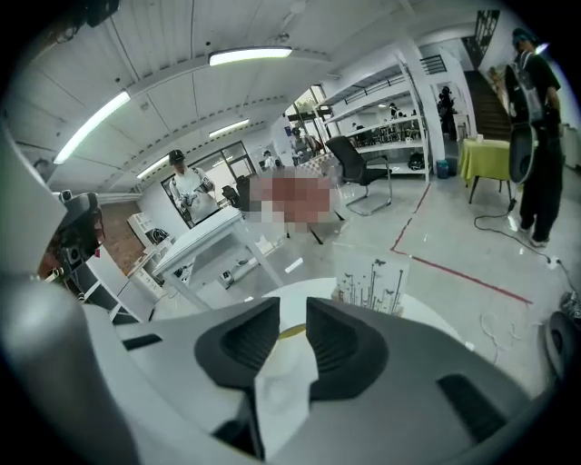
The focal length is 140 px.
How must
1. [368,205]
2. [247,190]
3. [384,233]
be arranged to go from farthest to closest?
[247,190] → [368,205] → [384,233]

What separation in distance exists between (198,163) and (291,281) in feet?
15.628

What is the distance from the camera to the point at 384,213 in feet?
4.558

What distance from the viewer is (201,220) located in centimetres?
138.4

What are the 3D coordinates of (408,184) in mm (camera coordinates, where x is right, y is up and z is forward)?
(1760, 665, 1634)

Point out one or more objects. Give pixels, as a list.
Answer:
- gold handle (291, 331)
- cup (283, 386)

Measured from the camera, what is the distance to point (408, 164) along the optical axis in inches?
67.48

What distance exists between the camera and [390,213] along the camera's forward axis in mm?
1335

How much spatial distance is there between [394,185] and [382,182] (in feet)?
1.013

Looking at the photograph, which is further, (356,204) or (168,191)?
(168,191)

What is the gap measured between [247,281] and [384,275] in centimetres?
153.0

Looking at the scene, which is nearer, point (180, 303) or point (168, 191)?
point (180, 303)

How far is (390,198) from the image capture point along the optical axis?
1.457 metres

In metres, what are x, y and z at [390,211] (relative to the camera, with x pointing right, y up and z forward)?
(1.140, 0.205, 1.373)

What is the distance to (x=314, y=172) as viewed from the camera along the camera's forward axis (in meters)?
2.260

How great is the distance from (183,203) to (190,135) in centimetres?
264.7

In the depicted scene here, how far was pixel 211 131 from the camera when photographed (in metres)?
2.901

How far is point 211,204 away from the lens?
4.653 feet
